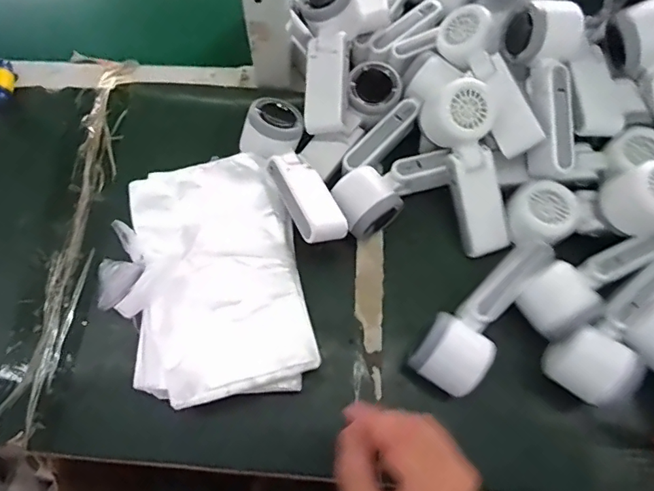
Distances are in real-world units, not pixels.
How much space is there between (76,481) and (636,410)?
726mm

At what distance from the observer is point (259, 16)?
0.47 m

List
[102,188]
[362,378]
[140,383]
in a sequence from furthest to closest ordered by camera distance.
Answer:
[102,188], [362,378], [140,383]

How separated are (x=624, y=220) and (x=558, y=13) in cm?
20.3

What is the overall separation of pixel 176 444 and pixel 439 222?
0.33 m

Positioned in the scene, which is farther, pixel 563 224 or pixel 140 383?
pixel 563 224

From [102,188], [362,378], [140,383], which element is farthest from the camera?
[102,188]

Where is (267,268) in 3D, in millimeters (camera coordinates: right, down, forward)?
(-55, 20, 436)

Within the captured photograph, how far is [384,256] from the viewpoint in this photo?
50.2 cm

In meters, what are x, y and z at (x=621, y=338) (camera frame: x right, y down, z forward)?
(0.259, 0.082, 0.448)

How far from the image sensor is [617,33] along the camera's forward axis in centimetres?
50.2

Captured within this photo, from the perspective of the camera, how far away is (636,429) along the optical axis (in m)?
0.44

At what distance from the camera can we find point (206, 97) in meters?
0.57

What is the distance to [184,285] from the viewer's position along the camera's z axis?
42.1cm

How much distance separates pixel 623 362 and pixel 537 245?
118 mm

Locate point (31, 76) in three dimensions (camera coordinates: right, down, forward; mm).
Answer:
(-374, -214, 590)

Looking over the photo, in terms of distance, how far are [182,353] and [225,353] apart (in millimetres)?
36

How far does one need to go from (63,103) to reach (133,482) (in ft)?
1.79

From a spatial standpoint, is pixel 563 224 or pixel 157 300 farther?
pixel 563 224

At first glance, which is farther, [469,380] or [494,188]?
[494,188]

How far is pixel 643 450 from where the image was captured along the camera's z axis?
44.0 centimetres

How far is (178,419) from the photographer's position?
0.44 meters

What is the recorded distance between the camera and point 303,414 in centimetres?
44.5
